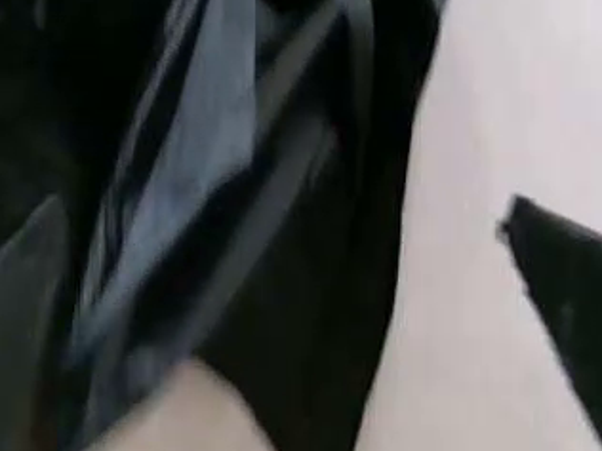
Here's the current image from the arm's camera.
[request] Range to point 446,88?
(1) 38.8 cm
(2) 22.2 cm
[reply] 1
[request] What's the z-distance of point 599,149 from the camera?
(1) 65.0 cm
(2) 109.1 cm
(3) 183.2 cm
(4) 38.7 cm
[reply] 4
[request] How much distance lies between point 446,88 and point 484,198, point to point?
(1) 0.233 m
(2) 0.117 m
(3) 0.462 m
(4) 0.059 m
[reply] 4
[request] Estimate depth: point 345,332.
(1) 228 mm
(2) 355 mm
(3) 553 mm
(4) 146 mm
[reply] 2
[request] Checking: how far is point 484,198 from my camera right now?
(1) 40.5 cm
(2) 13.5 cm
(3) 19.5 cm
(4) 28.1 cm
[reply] 1
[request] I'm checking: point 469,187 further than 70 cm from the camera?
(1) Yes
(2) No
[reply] 2
